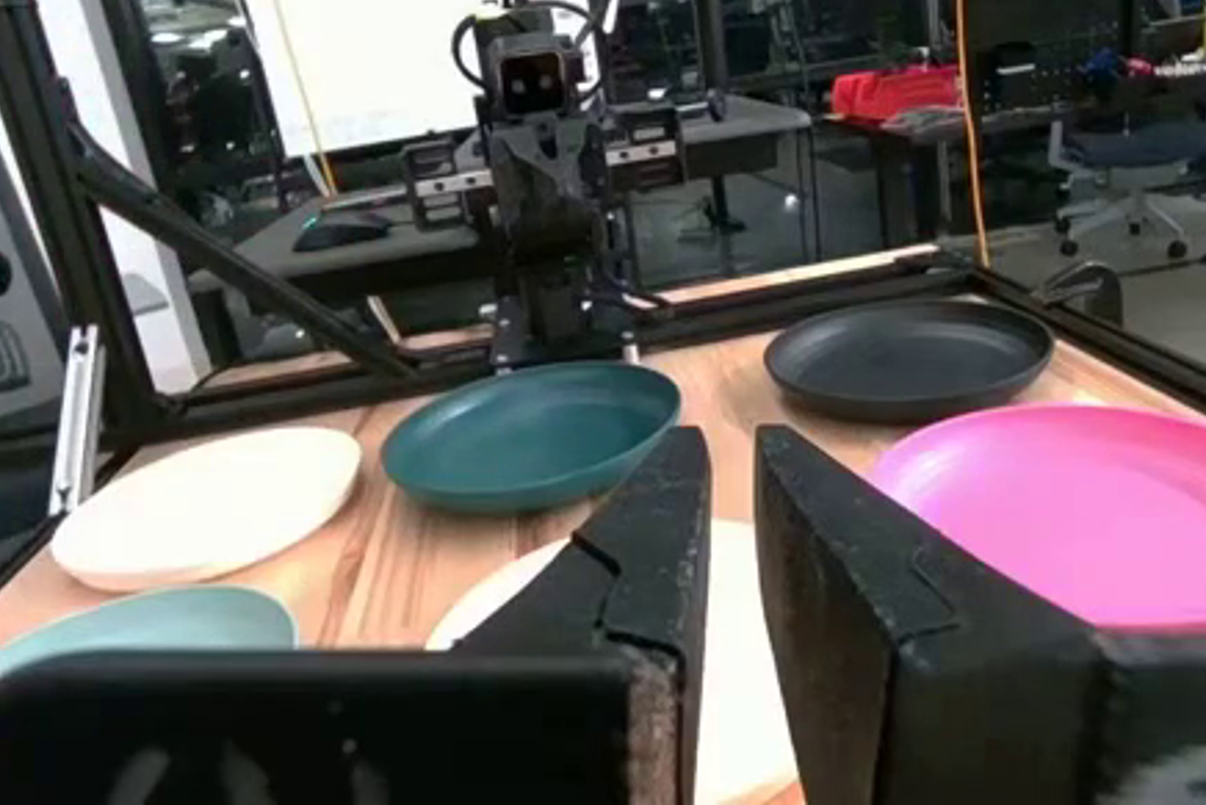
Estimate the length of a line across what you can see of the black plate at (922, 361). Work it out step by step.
Physical span: about 19.0 cm
Edges: (770, 371), (1049, 353)
Span in the image = sqrt((1049 - 770)^2 + (371 - 353)^2) = 280 px
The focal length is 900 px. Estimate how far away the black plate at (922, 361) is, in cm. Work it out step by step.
Depth = focal length * physical span / span in the image = 900 * 19.0 / 280 = 61.1 cm
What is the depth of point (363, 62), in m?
3.260
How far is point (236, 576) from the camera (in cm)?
51.3
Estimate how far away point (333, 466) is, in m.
0.625
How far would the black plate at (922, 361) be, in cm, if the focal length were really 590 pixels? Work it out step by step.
Depth = focal length * physical span / span in the image = 590 * 19.0 / 280 = 40.0 cm
